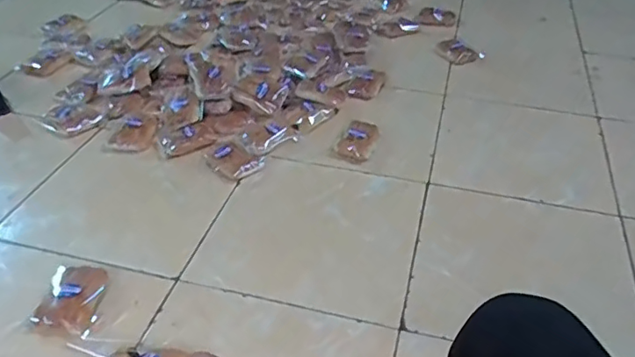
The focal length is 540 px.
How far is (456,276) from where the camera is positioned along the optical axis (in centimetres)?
100.5

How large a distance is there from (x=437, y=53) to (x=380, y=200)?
752 millimetres

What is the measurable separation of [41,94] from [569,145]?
1399 millimetres

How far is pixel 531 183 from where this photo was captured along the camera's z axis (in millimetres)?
1337

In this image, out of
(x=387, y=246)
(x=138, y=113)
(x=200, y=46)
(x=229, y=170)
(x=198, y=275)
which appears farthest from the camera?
(x=200, y=46)

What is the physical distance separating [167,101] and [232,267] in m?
0.572

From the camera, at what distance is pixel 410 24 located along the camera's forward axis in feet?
6.271

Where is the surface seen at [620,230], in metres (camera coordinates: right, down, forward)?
(0.628, 0.107, 1.094)

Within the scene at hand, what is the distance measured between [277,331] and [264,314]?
4.2cm

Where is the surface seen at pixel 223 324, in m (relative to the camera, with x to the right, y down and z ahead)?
(-0.156, 0.243, 0.892)

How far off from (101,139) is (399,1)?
1.248 m

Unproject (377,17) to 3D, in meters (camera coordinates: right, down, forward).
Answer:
(0.212, -0.566, 1.918)

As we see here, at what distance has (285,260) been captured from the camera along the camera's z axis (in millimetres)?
1029

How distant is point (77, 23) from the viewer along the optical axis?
5.926 ft

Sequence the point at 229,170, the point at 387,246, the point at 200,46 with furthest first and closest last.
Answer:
1. the point at 200,46
2. the point at 229,170
3. the point at 387,246

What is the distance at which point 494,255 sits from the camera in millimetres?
1074

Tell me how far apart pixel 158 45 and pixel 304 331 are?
111.8cm

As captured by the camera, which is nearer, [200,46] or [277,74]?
[277,74]

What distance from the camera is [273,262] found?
102.0cm

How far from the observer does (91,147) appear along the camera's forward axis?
4.209 ft

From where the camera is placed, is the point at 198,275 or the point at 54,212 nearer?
the point at 198,275

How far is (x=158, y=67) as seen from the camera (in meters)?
1.504
